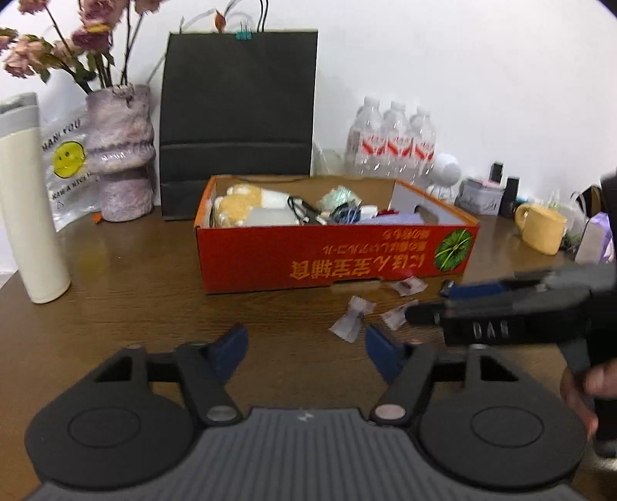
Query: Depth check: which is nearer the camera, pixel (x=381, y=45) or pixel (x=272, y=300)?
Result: pixel (x=272, y=300)
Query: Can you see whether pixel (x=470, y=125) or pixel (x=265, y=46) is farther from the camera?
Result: pixel (x=470, y=125)
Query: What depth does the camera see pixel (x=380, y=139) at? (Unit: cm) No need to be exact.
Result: 53
